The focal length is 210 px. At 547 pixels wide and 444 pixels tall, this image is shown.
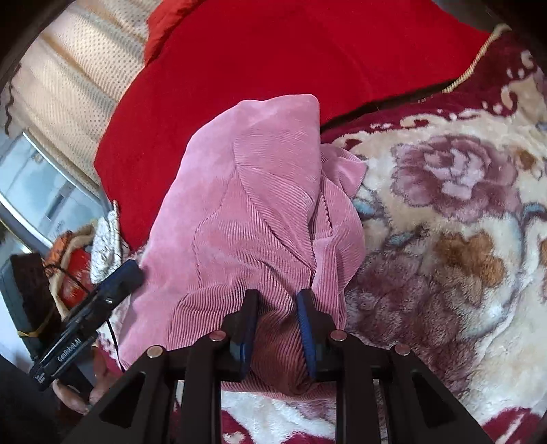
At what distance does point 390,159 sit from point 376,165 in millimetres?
17

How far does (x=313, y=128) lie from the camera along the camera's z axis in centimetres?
14.7

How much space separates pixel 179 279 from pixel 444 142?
276 mm

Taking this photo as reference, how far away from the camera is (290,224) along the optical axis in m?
0.125

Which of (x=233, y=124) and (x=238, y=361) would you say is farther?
(x=233, y=124)

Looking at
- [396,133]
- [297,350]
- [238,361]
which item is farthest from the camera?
[396,133]

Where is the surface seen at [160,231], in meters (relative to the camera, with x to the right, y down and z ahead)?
(-0.098, -0.007, 0.157)

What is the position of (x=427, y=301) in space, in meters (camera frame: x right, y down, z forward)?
(0.092, 0.037, 0.101)

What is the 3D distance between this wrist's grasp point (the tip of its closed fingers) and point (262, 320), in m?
0.028

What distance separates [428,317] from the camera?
95 millimetres

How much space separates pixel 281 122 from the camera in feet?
0.481

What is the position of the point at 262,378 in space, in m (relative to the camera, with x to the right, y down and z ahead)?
(-0.007, 0.067, 0.086)

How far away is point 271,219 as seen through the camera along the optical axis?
0.420 feet

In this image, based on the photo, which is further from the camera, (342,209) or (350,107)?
(350,107)

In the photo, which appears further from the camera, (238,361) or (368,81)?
(368,81)

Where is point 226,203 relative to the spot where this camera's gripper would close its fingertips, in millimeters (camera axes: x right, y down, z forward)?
(-36, -62, 11)

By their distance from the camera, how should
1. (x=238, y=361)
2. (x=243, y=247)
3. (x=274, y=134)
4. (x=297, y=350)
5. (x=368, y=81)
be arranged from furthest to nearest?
(x=368, y=81), (x=274, y=134), (x=243, y=247), (x=297, y=350), (x=238, y=361)

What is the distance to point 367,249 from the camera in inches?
5.87

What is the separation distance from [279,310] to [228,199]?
0.081 m

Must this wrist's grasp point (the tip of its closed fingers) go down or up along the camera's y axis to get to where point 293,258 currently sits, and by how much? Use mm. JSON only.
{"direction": "up", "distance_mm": 26}

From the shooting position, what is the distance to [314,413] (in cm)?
10.0

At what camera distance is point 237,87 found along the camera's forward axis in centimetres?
34.8

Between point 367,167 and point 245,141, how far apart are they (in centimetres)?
12.6

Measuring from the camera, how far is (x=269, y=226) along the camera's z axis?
0.127 m

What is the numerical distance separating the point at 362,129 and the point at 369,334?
0.256 meters

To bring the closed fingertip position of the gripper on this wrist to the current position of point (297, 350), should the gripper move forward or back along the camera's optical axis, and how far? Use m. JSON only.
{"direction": "back", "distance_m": 0.038}

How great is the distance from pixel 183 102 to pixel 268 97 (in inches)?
9.78
